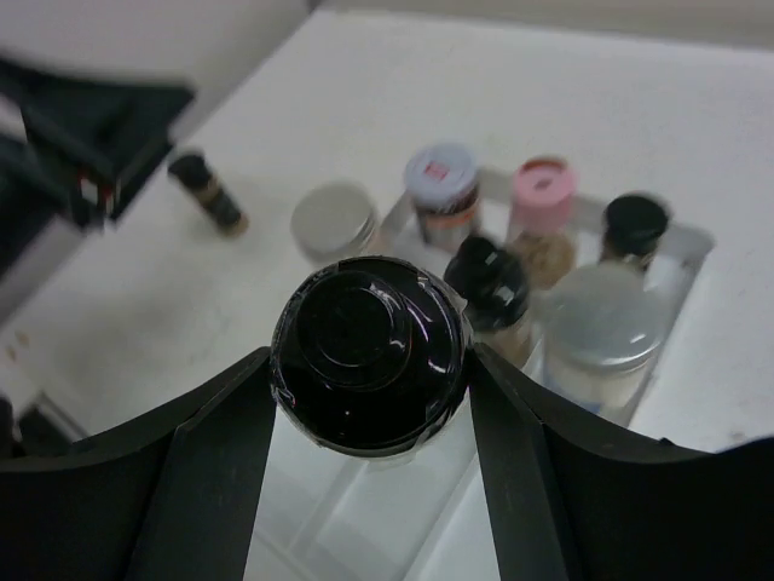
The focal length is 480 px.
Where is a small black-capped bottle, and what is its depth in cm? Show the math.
Position in the image: (206, 190)
Edge pixels: (178, 157), (244, 230)
Span in the image = √((244 - 178)² + (230 - 157)²) = 98 px
Actual span ≈ 10.7 cm
Depth = focal length × actual span / span in the image = 480 × 10.7 / 98 = 52.4 cm
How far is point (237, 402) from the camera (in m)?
0.109
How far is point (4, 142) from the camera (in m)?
0.257
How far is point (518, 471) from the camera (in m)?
0.091
